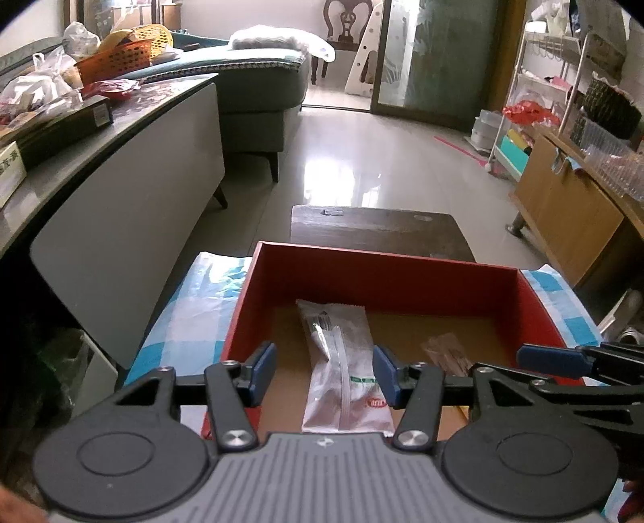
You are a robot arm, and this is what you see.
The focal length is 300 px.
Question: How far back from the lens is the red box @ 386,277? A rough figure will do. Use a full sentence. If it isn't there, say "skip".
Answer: In camera coordinates, the red box @ 386,277 has a depth of 28 centimetres.

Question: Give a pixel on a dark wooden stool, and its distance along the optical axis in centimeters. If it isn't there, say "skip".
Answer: 378,229, 43 centimetres

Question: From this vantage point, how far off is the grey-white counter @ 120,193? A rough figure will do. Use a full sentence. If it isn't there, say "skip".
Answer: In this image, the depth of the grey-white counter @ 120,193 is roughly 32 centimetres.

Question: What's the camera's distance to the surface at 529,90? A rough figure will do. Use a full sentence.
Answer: The surface at 529,90 lies at roughly 80 centimetres from the camera.

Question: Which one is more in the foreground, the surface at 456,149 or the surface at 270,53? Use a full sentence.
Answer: Measured from the camera, the closer of the surface at 456,149 and the surface at 270,53 is the surface at 270,53.

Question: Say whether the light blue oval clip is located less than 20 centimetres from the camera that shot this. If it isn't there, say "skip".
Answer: skip

